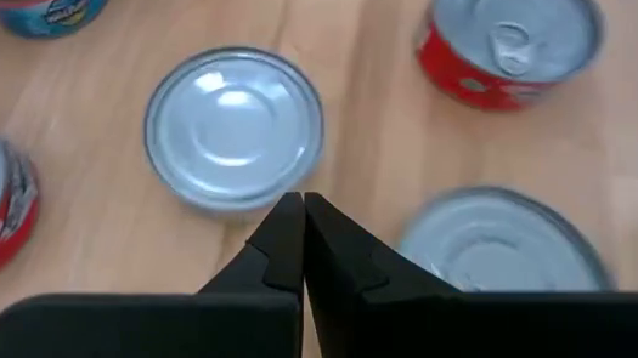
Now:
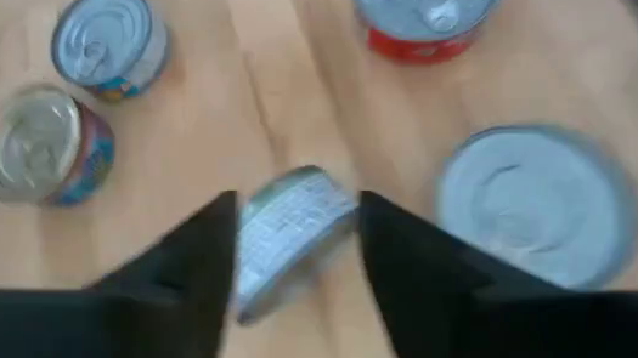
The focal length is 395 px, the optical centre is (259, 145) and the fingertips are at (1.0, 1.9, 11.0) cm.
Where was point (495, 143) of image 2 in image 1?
[496, 210]
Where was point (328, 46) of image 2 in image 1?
[376, 34]
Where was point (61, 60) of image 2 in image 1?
out of view
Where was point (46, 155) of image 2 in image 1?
out of view
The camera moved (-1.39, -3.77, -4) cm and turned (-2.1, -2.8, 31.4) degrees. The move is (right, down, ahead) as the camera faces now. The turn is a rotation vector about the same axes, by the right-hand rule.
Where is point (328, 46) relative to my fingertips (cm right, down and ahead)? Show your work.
Match in image 1: (376, 34)
Lens distortion: small
Without the rotation = (376, 34) rotated by (2.1, 2.8, -31.4) degrees = (317, -34)
Disparity in y = -34 - 46 = -80 px
Pixels from centre = -34 - 145 = -179 px
Depth = (focal length * move down - pixels from centre * move ahead) / disparity = (395 * (-3.77) - (-179) * (-4)) / (-80) = (-1489.15 - 716) / (-80) = -2205.15 / (-80) = 27.6 cm
Right of the camera = (x - centre x) * depth / focal length = (328 - 259) * 27.6 / 395 = 4.8 cm
Down from the camera = (y - centre y) * depth / focal length = (46 - 145) * 27.6 / 395 = -6.9 cm
Offset = (right, down, depth) - fingertips = (4.8, -6.9, 27.6) - (1.0, 1.9, 11.0) = (3.8, -8.8, 16.6) cm
If I closed now, would that point be between the fingertips? no
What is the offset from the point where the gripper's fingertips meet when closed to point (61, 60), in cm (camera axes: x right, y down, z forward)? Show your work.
Match in image 1: out of view, so can't triangulate
Depth ~ 29.7 cm
Right of the camera ~ -15.0 cm
Down from the camera ~ -6.5 cm
Offset = (right, down, depth) - fingertips = (-15.0, -6.5, 29.7) - (1.0, 1.9, 11.0) = (-16.0, -8.4, 18.7) cm
If I closed now, would that point be between the fingertips? no
